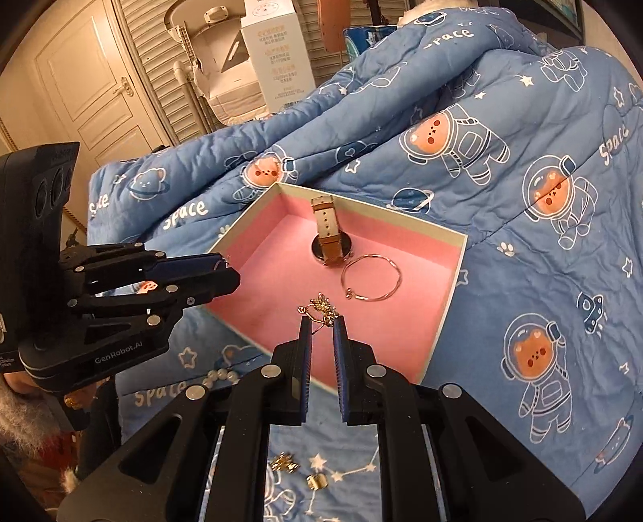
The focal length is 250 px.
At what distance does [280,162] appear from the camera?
0.277 meters

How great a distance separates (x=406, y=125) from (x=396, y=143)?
4.5 centimetres

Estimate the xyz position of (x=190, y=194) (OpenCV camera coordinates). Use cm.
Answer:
(-17.2, -8.5, 28.6)

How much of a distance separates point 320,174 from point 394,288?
0.551 ft

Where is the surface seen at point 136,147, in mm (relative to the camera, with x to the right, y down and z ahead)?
(-1505, -908, 1449)

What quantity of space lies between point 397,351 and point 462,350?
0.054 meters

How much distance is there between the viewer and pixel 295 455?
0.140 m

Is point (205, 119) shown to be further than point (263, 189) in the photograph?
Yes

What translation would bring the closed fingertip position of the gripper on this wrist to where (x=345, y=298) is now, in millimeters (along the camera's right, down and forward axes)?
(20, -1, 85)

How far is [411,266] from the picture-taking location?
0.723 ft

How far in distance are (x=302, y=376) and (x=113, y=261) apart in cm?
14.2

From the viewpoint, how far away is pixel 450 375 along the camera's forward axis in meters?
0.155

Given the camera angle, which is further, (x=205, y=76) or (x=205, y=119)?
(x=205, y=119)

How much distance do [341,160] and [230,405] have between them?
0.273 metres

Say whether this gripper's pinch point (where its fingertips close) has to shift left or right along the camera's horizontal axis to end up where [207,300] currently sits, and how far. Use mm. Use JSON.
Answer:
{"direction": "left", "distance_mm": 69}

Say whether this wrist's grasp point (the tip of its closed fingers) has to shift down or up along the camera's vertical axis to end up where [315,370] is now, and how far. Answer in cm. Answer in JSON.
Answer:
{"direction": "down", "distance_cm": 5.2}

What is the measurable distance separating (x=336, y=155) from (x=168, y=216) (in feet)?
0.776

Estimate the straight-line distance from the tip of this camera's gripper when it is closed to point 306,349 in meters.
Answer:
0.037

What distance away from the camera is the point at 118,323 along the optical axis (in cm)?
8.2

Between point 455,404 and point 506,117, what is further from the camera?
point 506,117

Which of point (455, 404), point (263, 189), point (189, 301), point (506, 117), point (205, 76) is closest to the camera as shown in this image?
point (455, 404)

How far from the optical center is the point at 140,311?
9.7 centimetres

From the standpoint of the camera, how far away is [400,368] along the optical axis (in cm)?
17.1

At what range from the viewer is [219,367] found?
0.628 ft

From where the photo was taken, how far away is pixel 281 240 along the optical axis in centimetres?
26.6

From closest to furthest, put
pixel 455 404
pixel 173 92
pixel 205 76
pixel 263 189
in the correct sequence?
pixel 455 404 → pixel 263 189 → pixel 205 76 → pixel 173 92

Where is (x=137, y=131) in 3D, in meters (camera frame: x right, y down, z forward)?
(-1.465, -1.020, 1.362)
